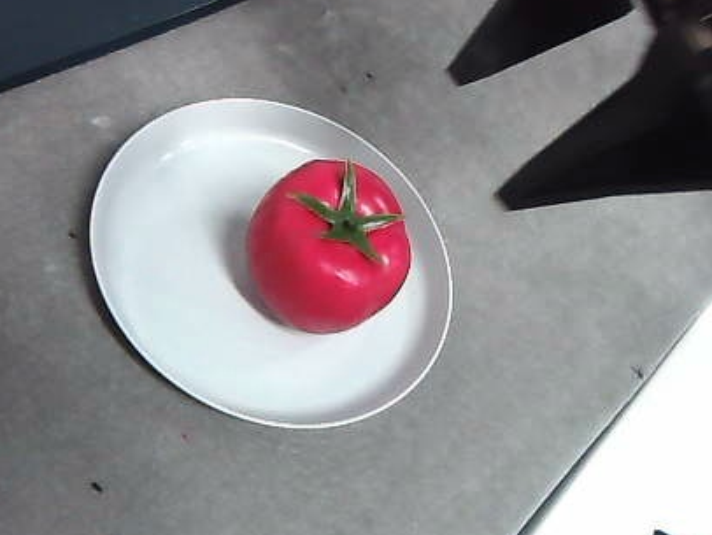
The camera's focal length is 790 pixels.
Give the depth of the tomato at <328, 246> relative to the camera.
0.364 meters
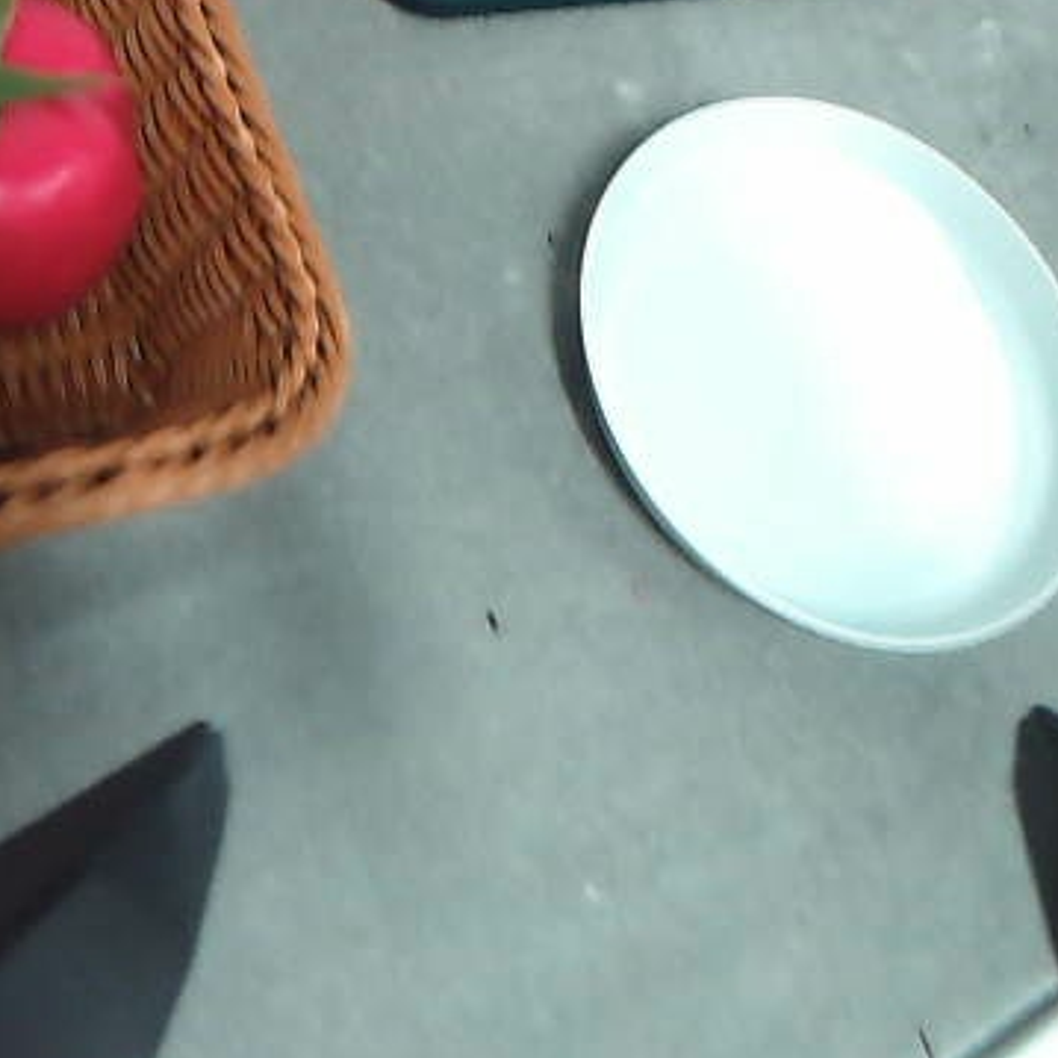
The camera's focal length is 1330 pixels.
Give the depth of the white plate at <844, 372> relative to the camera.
0.431 meters
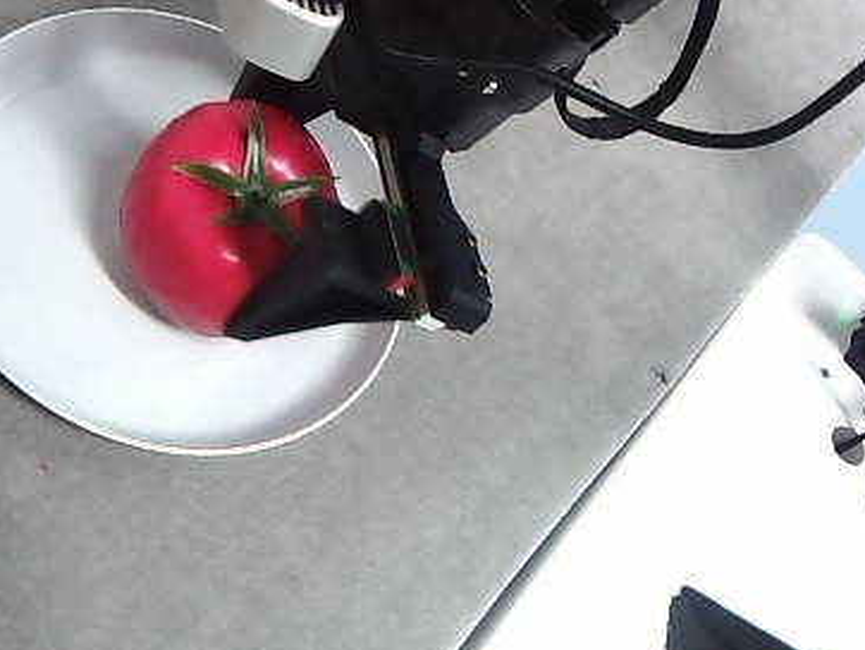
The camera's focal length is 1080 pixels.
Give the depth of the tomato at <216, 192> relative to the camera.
0.358 meters
